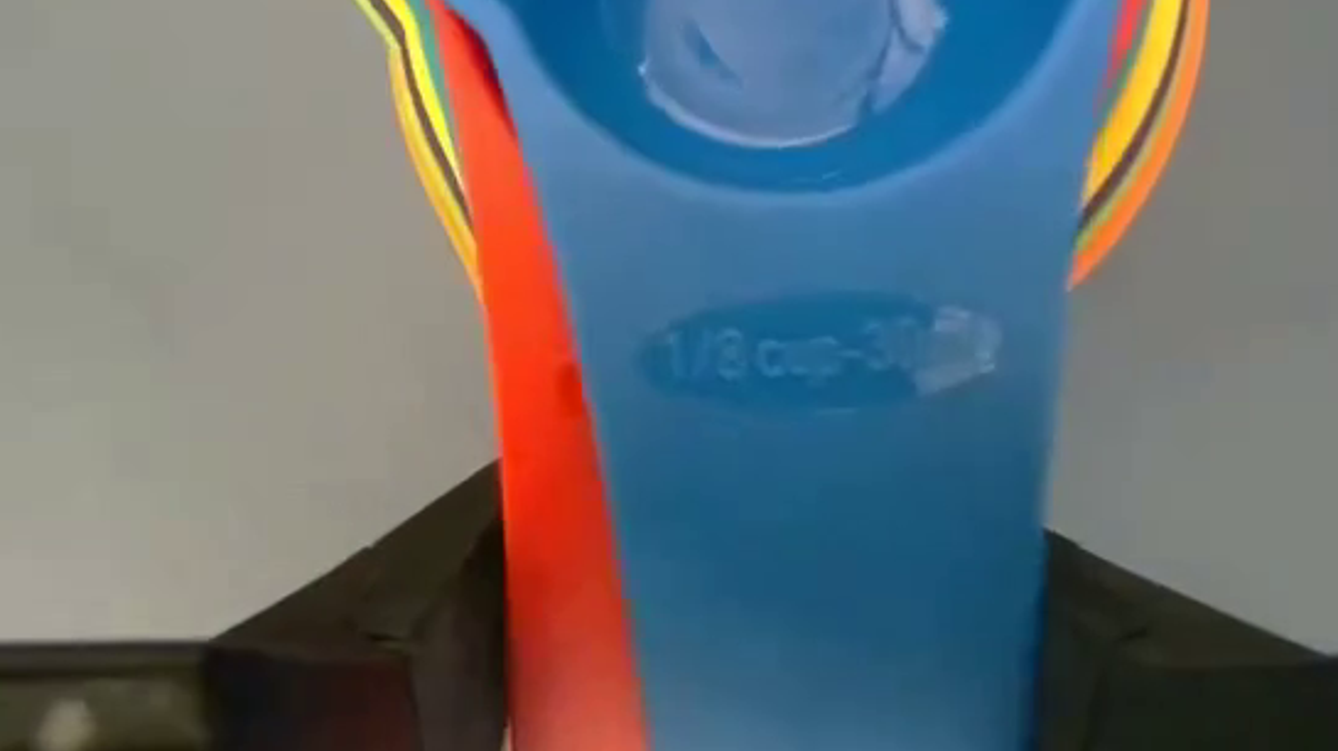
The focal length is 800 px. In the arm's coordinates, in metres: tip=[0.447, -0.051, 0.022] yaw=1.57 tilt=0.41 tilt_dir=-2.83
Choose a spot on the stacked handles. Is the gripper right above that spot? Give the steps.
Stacked handles: pixel (818, 506)
Going straight down, the gripper lands at: (701, 480)
Error right in the picture ~ 0.013 m
Error up in the picture ~ 0.002 m
Picture right, in the arm's axes = (cos(yaw), sin(yaw)) = (cos(1.57), sin(1.57)) = (0.001, 1.000)
Picture up, in the arm's axes = (-sin(yaw), cos(yaw)) = (-1.000, 0.001)
Move = error right * picture right + error up * picture up = 0.013 * (0.001, 1.000) + 0.002 * (-1.000, 0.001) = (-0.002, 0.013) m
Target = tip + move = (0.447, -0.051) + (-0.002, 0.013) = (0.445, -0.038) m
Length of the move = sqrt((-0.002)**2 + 0.013**2) = 0.013 m
Lined up (within 0.02 m)? 0.013 < 0.02, so yes
